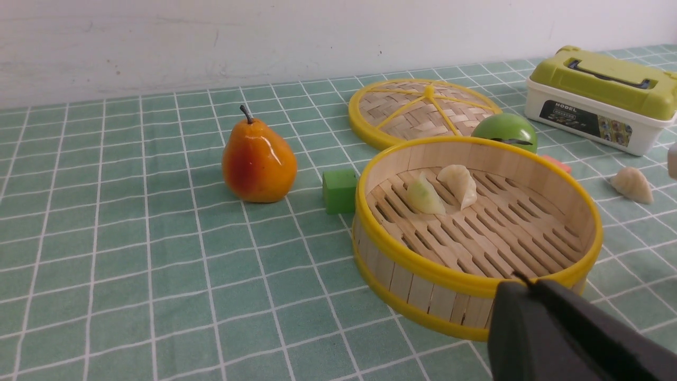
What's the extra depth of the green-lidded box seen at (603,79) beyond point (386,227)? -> 165 mm
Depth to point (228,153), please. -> 488 mm
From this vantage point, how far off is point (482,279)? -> 350 mm
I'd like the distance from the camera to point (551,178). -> 478 mm
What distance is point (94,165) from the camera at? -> 561 mm
